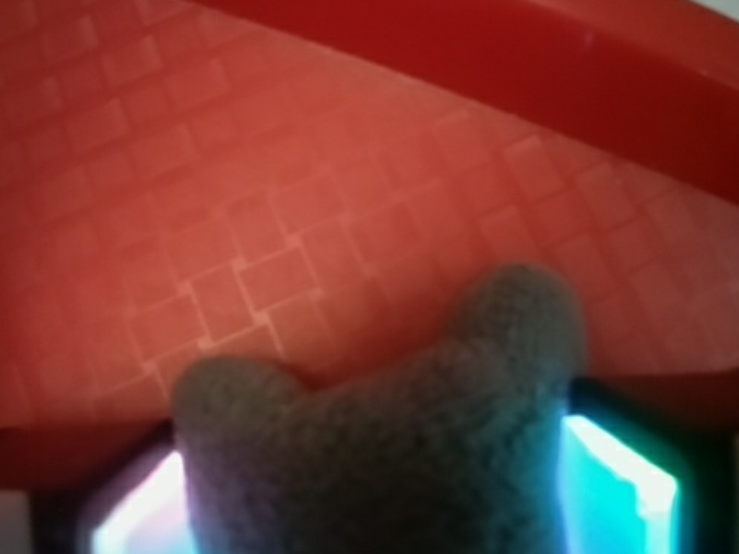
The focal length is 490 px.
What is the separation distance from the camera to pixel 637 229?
83 mm

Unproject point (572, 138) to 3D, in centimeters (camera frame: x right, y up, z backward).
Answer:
(3.6, 2.5, -8.4)

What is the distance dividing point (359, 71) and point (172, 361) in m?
0.058

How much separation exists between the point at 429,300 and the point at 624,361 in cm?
3.5

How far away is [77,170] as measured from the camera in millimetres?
81

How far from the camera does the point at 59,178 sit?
81mm

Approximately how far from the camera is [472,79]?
8.1 centimetres

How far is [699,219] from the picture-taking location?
3.28 inches

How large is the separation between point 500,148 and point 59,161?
0.249 feet

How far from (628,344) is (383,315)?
42 millimetres

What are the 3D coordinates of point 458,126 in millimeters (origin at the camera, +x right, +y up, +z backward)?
(16, 26, -84)

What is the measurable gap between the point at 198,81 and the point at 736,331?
10.4 centimetres

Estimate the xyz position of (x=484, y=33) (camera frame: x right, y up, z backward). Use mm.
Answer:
(18, 38, -73)

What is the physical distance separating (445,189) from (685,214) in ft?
0.143

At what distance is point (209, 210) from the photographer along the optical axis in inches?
3.19

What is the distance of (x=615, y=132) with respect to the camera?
0.080 m

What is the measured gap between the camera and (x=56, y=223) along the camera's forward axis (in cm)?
8.0

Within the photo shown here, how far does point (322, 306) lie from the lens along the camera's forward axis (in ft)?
0.263
